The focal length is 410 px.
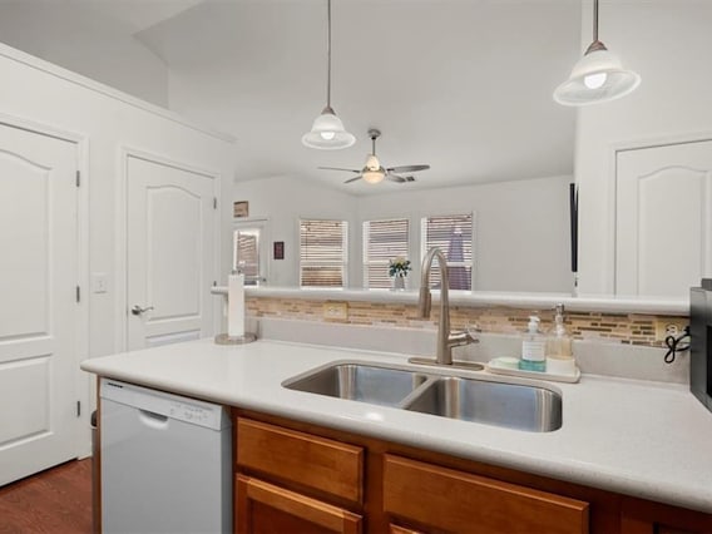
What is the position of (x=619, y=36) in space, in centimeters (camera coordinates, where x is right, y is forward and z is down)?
(167, 253, -146)

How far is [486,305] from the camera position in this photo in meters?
1.35

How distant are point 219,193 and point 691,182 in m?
3.24

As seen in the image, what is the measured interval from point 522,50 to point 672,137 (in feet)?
4.10

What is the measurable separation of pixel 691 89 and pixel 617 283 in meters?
1.21

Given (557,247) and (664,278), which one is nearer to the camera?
(664,278)

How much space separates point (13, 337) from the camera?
7.07 ft

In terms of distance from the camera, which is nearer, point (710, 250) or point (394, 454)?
point (394, 454)

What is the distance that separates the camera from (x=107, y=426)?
1.36 m

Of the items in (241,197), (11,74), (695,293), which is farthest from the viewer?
(241,197)

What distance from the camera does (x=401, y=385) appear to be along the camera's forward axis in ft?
4.45

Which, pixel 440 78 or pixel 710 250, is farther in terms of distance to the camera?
pixel 440 78

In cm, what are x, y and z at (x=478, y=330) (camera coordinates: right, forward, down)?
(42, 137, 21)

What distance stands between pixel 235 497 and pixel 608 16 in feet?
10.7

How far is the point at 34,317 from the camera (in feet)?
7.29

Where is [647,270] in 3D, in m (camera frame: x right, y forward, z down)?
(1.78, 2.43, 0.02)

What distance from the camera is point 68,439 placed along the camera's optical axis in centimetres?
236

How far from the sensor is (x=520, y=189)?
558 cm

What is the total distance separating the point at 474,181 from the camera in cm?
574

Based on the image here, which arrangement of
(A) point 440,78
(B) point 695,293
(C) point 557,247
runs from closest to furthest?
(B) point 695,293 → (A) point 440,78 → (C) point 557,247

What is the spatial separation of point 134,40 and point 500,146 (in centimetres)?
363

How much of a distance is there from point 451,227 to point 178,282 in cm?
419

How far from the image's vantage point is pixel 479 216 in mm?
5870
